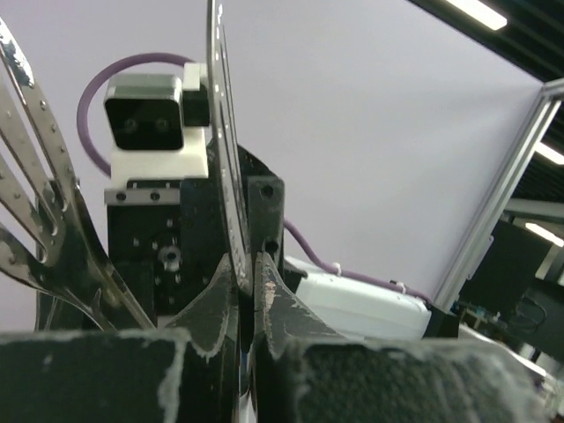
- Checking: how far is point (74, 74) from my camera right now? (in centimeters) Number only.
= 63.9
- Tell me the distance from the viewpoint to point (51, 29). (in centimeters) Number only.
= 62.4
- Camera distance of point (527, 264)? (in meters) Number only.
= 0.887
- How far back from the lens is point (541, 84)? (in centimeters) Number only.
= 81.2
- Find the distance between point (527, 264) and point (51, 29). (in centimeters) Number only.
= 107.2
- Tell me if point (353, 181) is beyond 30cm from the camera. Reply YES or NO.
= YES
